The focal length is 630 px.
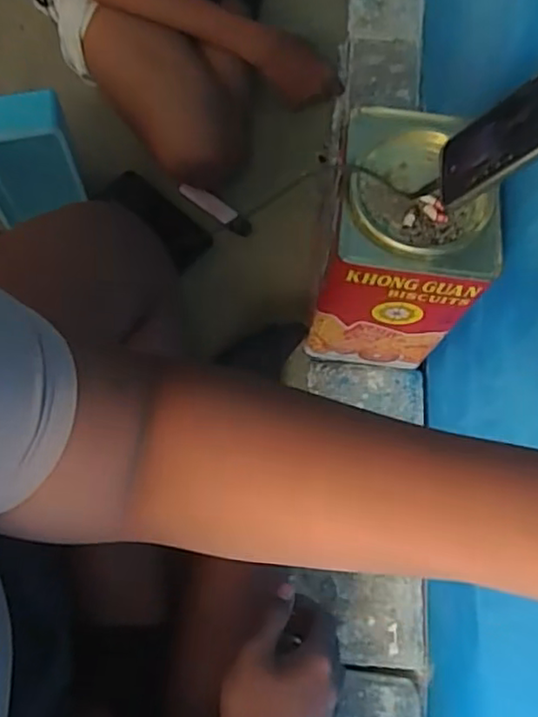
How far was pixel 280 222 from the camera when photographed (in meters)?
0.830

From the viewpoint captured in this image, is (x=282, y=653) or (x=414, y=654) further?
(x=414, y=654)

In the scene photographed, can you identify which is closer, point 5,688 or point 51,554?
point 5,688

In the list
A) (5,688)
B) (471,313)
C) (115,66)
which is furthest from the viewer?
(115,66)

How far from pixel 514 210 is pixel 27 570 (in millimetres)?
507

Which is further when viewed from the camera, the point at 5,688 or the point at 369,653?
the point at 369,653

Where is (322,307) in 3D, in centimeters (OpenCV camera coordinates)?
(5.3, -5.2, 63.7)

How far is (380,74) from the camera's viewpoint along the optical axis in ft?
3.076

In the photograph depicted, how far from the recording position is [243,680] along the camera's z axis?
0.454 m

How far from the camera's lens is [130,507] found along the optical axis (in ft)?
1.055

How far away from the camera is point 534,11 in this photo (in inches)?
24.13

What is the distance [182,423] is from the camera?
30.6cm

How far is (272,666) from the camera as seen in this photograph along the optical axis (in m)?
0.463

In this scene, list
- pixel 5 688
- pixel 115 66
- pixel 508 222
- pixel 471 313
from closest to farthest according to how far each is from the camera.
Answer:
pixel 5 688 < pixel 508 222 < pixel 471 313 < pixel 115 66

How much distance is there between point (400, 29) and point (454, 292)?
0.607 m

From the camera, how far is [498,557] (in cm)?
25.7

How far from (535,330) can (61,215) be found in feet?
1.562

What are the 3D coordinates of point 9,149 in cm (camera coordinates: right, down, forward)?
(-28.6, -23.0, 67.4)

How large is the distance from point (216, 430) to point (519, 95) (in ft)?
1.229

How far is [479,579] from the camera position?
0.887 ft

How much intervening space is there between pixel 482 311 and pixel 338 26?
2.025 ft

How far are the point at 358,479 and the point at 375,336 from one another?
405 millimetres

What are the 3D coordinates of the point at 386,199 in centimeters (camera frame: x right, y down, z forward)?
(10.5, -14.4, 57.2)
